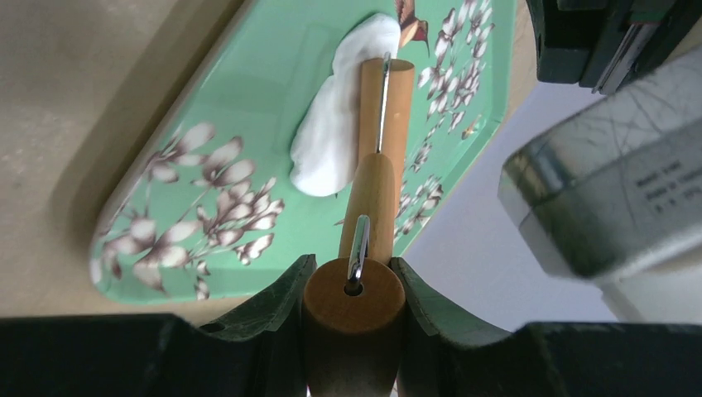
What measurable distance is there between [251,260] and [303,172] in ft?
0.25

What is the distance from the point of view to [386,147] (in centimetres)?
20.5

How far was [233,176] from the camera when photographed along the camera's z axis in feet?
0.64

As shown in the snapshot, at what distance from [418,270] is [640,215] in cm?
65.4

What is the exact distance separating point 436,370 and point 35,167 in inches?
5.65

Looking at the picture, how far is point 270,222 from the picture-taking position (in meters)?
0.25

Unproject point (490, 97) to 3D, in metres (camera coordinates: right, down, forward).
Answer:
(0.169, -0.136, 0.456)

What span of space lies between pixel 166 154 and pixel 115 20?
0.06 meters

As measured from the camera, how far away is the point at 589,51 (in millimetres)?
105

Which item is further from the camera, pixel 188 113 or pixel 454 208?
pixel 454 208

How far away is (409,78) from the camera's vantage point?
203mm

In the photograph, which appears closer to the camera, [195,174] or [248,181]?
[195,174]

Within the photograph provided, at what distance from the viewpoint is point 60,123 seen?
0.12 meters

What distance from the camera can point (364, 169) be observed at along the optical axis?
17.7 centimetres

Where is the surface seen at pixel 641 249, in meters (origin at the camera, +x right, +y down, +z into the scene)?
(0.038, 0.006, 0.048)

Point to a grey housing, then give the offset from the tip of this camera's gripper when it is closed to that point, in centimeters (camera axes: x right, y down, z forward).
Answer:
[613,199], offset (3.7, -2.7, -9.9)

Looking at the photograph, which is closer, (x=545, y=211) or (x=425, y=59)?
(x=545, y=211)

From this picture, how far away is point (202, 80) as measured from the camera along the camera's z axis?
14.6 centimetres
